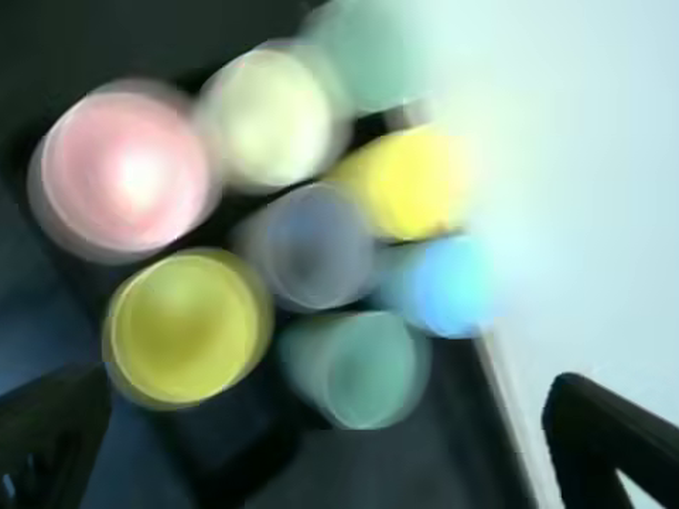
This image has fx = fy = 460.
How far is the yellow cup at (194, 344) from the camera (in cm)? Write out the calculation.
Physical size ~ 7.1 cm
Opposite edges: (154, 264), (218, 392)
Apparent size = sqrt((218 - 154)**2 + (392 - 264)**2) = 143 px
Depth = focal length * physical size / apparent size = 460 * 7.1 / 143 = 22.8 cm
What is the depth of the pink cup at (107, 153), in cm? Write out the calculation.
Physical size ~ 7.3 cm
Opposite edges: (85, 98), (149, 254)
Apparent size = sqrt((149 - 85)**2 + (254 - 98)**2) = 169 px
Depth = focal length * physical size / apparent size = 460 * 7.3 / 169 = 19.9 cm
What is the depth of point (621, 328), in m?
0.297
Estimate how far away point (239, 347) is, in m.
0.233
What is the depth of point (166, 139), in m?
0.218
